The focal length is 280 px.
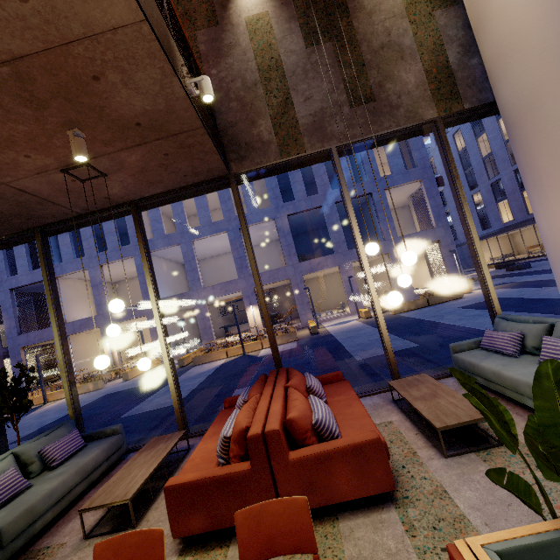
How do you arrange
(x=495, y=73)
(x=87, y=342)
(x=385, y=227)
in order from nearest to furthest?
(x=495, y=73)
(x=385, y=227)
(x=87, y=342)

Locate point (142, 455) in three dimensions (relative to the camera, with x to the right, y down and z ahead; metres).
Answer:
(-2.02, 2.58, 4.11)

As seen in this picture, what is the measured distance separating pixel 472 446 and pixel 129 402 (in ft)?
39.2

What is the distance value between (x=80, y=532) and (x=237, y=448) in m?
2.25

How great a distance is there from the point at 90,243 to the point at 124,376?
12.5 meters

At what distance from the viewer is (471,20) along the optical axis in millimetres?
4523

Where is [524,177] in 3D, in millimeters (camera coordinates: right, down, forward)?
(3722, -1565, 4262)

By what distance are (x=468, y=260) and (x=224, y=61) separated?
5077 cm

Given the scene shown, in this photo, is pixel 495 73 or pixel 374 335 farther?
pixel 374 335

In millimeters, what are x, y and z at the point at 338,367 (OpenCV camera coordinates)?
(1784, 2697, 8586)

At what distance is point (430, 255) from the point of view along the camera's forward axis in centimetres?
2558

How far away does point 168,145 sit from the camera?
4.09 metres

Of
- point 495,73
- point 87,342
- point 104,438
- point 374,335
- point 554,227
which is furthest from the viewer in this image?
point 87,342

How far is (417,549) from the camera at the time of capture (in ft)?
6.73

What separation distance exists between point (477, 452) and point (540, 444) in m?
2.27

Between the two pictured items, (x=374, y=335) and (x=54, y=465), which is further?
(x=374, y=335)

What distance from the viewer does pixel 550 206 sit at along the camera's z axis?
3.94m

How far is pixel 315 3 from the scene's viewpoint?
5.46 meters

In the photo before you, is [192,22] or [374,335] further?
[374,335]

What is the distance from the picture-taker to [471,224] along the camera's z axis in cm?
504

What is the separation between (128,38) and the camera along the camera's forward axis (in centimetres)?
249

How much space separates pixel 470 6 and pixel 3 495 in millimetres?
9388

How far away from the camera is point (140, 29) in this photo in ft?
8.02
